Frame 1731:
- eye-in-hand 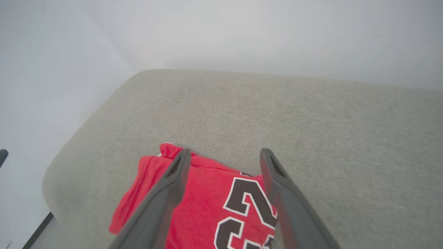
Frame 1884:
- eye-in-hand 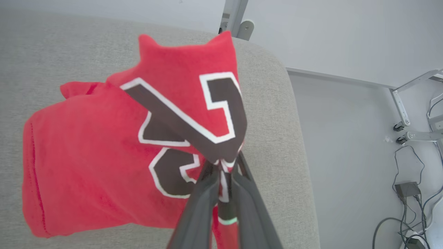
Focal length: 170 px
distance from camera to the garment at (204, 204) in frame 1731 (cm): 21.8
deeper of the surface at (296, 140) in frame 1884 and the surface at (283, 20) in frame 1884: surface at (283, 20) in frame 1884
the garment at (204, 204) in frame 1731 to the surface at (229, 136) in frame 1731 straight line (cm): 13.2
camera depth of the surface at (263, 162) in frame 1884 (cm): 26.2
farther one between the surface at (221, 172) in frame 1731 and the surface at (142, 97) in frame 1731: surface at (142, 97) in frame 1731
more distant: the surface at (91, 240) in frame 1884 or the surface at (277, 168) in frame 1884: surface at (277, 168) in frame 1884
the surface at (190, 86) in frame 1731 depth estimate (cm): 46.8
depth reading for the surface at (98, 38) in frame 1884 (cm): 28.0
